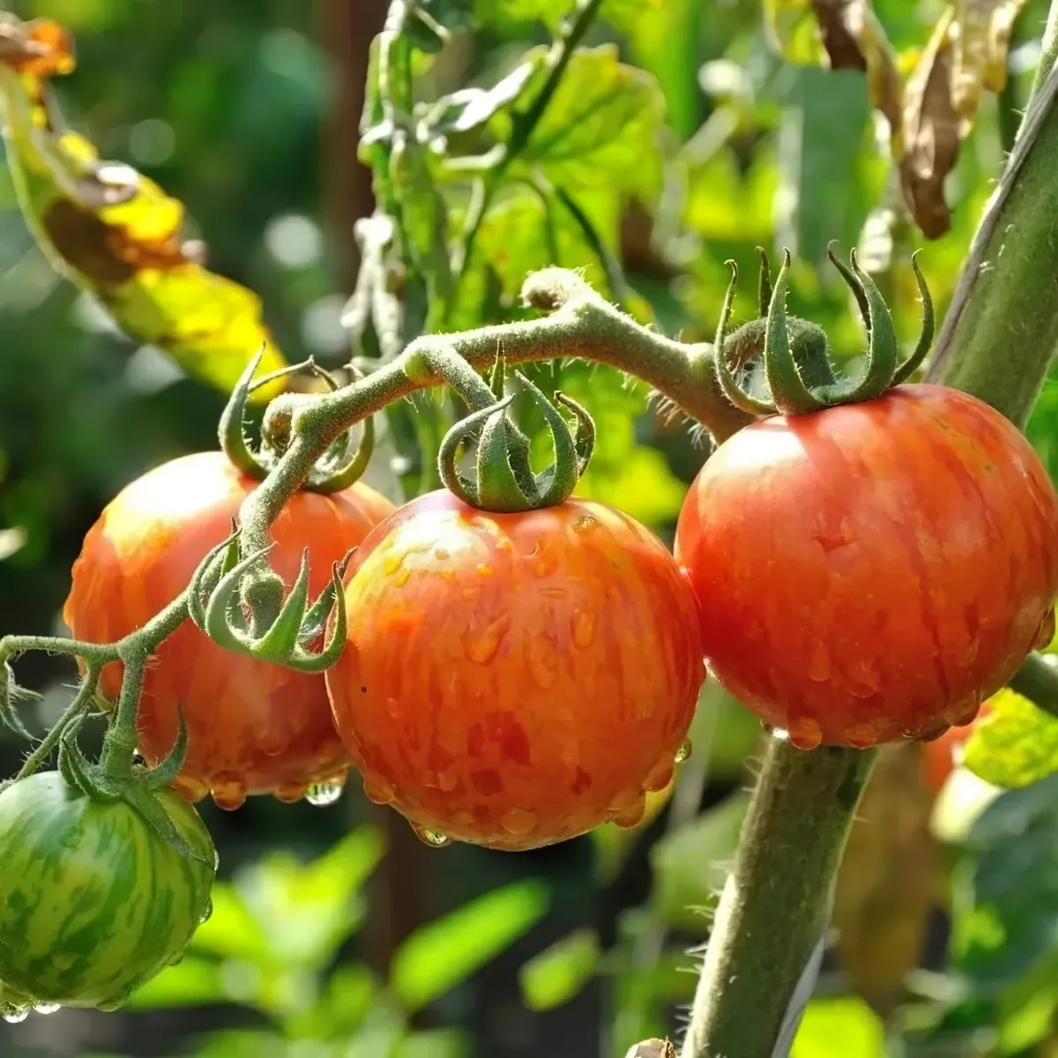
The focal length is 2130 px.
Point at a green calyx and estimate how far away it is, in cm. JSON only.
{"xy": [809, 345], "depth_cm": 28.9}
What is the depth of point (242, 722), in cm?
29.5
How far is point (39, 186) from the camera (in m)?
0.38
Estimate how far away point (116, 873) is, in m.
0.28
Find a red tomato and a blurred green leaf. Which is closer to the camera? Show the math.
Red tomato: at (514, 668), depth ≈ 26.8 cm
Blurred green leaf: at (599, 127), depth ≈ 41.7 cm
Compare the depths: 26.8 < 41.7
Answer: red tomato
